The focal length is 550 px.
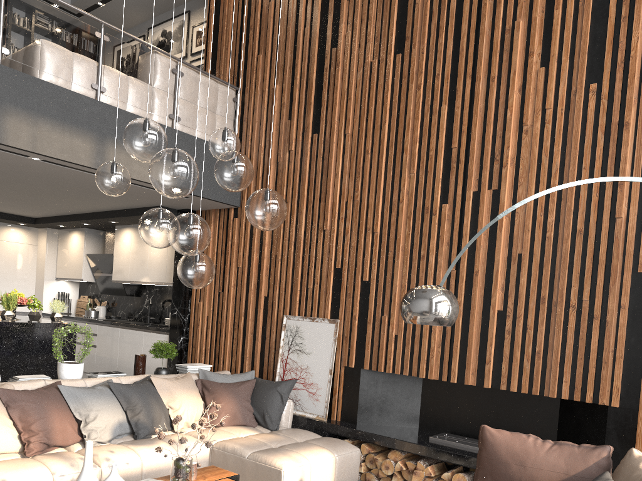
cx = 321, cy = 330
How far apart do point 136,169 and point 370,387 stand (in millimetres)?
3064

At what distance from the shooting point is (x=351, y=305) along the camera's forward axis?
17.5 ft

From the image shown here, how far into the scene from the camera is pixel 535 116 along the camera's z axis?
4253mm

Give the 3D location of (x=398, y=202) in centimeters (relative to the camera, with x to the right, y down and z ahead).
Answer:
(71, -117, 503)

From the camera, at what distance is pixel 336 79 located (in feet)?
17.8

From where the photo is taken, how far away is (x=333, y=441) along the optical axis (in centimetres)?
481

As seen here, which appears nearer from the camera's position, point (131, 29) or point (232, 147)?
point (232, 147)

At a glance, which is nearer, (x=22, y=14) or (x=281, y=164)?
(x=22, y=14)

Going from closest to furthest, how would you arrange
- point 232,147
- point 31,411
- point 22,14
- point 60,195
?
point 232,147 → point 31,411 → point 22,14 → point 60,195

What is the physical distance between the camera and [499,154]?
4.44 metres

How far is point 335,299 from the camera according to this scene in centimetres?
545

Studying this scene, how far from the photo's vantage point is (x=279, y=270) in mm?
5911

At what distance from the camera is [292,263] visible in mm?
5805

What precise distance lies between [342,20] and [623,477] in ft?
15.7

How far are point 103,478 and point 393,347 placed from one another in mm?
2635

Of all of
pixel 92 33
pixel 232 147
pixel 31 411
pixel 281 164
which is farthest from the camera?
pixel 281 164

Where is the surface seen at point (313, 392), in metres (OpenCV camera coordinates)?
(-0.08, 0.63, 5.47)

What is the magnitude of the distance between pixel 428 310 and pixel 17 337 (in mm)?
5001

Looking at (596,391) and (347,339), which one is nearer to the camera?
(596,391)

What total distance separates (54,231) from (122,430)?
19.6 feet

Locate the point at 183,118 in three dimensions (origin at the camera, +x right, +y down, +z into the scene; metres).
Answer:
(-1.43, -2.20, 5.70)

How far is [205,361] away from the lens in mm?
6617

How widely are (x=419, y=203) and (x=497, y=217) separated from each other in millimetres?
1992
